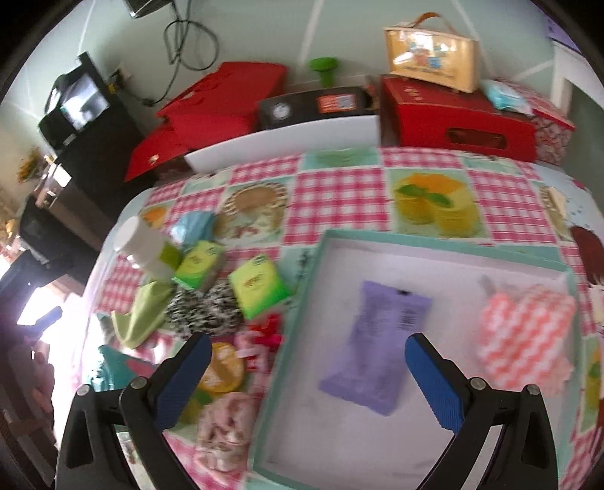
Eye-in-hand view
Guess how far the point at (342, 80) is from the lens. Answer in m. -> 0.476
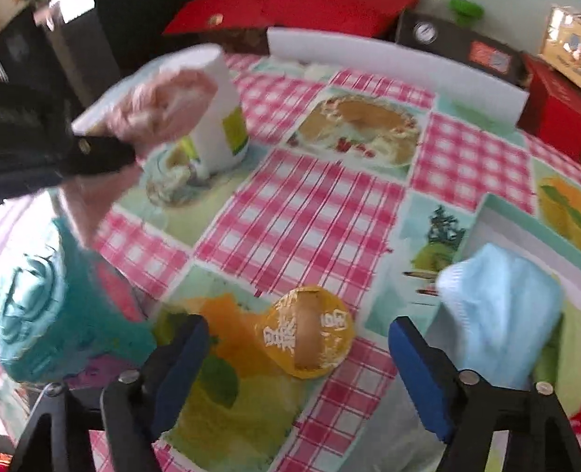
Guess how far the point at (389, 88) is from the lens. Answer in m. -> 0.292
